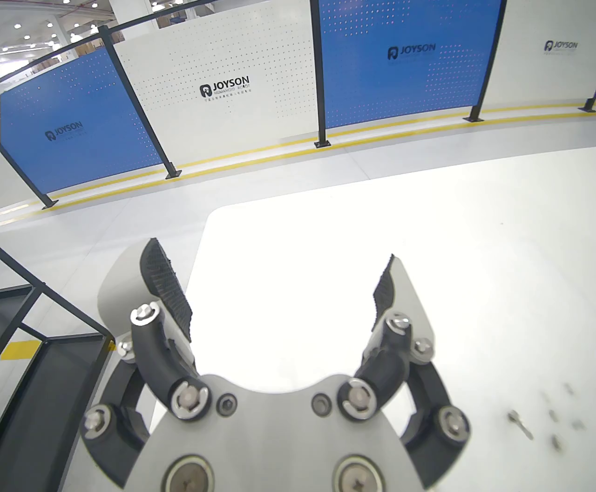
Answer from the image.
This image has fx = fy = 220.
Give me the range from the camera to the spot at 123,170. Give it in feet.
From the look of it, the spot at 123,170 is 7.1ft from the camera.

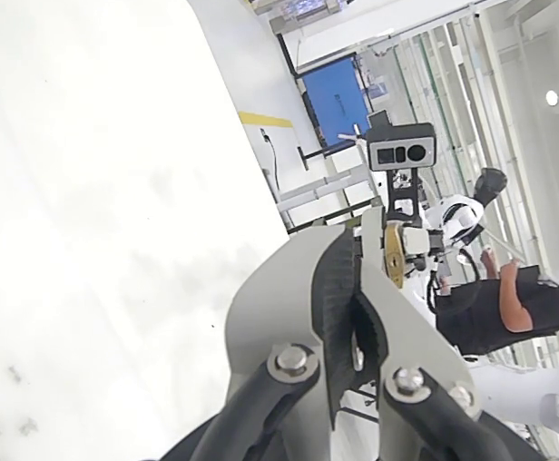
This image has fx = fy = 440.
Give me the range from the camera to the spot at 424,61. Give it in feet.
From the look of it, the spot at 424,61 is 18.9ft from the camera.

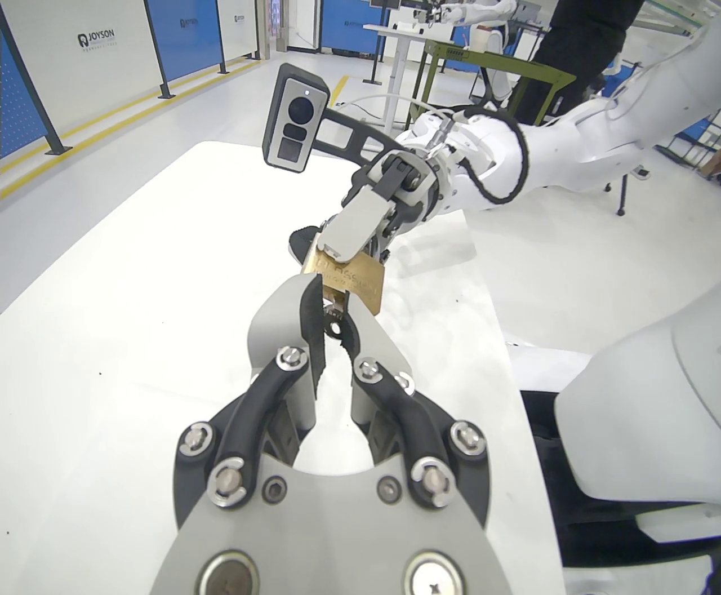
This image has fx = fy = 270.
Give me the range from the camera to the spot at 110,402. Give it in feet.
From the look of it, the spot at 110,402 is 0.8ft from the camera.

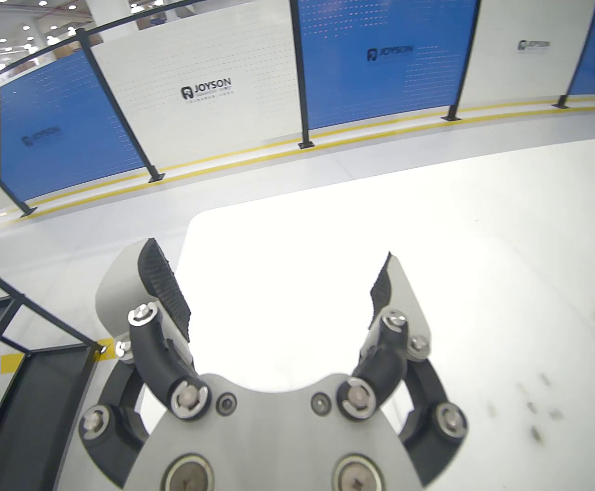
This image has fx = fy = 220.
Give me the range from the camera to the spot at 128,51. Give it in feet.
From the look of it, the spot at 128,51 is 4.9ft from the camera.

